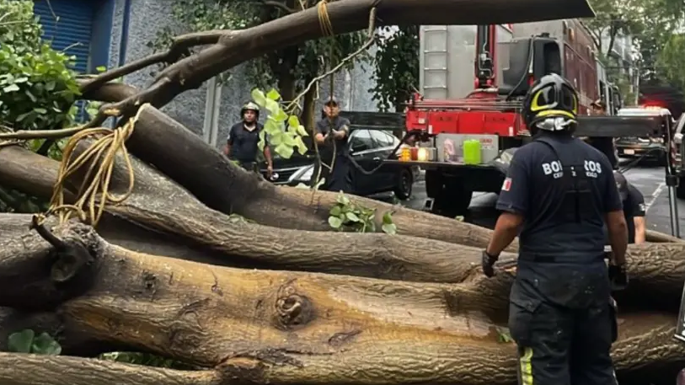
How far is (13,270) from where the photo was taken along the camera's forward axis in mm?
3071

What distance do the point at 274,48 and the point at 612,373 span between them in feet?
7.88

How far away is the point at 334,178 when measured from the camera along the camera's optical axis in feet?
25.9

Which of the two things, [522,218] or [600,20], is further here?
[600,20]

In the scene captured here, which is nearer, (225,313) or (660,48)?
(225,313)

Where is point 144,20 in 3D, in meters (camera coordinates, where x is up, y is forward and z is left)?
(3.16, 13.89, 3.63)

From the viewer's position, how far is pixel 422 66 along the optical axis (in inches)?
421

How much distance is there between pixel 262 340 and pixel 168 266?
60 centimetres

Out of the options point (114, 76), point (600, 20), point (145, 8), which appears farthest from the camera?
point (600, 20)

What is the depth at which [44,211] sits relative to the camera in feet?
15.2

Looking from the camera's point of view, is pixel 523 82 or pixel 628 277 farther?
pixel 523 82

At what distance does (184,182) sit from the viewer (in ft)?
14.4

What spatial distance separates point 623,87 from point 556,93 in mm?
49085

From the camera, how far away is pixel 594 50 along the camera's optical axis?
14.0m

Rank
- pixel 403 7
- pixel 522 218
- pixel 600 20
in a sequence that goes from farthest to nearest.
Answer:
pixel 600 20 → pixel 403 7 → pixel 522 218

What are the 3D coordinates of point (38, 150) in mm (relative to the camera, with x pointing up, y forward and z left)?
(275, 4952, 1986)

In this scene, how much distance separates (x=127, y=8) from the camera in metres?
13.7

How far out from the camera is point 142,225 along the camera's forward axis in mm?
4058

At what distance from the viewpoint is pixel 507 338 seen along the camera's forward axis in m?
3.41

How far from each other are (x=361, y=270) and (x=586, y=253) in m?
1.25

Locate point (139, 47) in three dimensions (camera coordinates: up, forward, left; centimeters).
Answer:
(267, 1393, 374)

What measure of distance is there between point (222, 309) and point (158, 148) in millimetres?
1307

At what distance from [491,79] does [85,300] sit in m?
7.47
